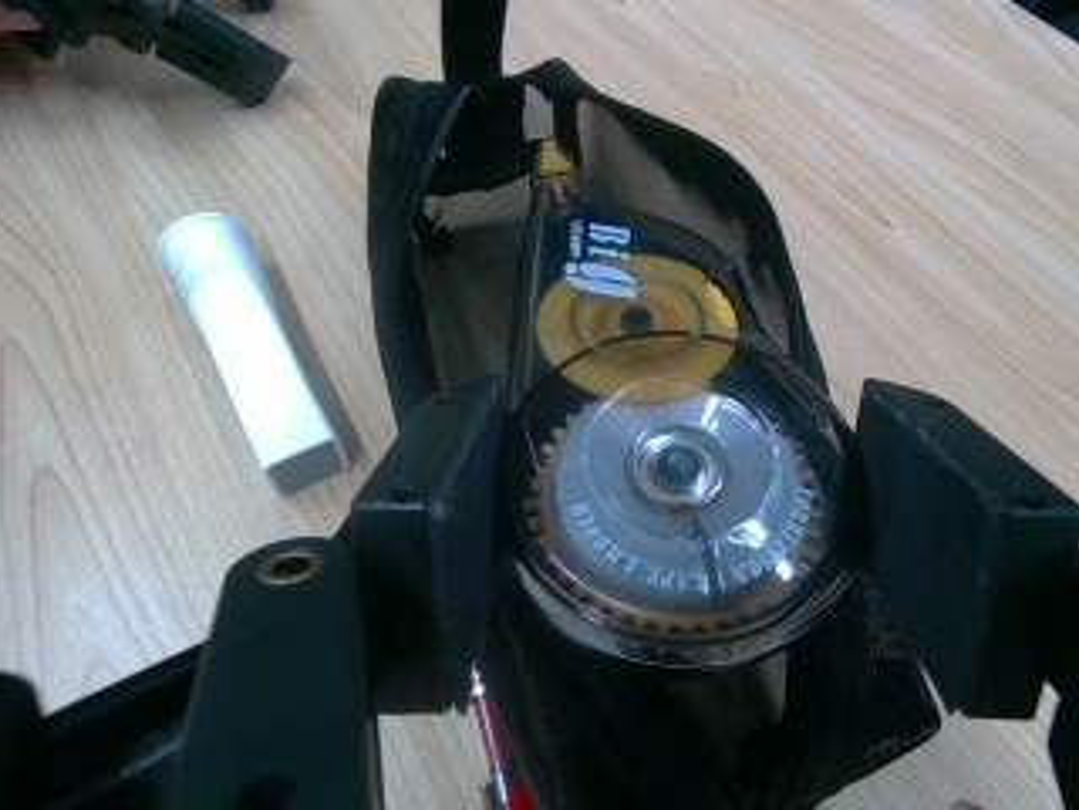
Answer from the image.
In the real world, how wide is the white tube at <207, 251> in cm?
1.9 centimeters
